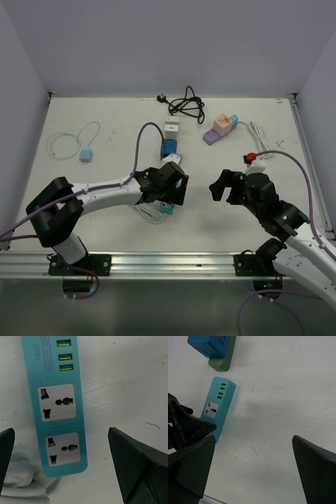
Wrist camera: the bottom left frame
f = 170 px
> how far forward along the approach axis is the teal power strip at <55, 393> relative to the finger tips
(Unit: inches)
1.2 in
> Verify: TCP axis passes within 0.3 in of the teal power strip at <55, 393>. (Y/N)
N
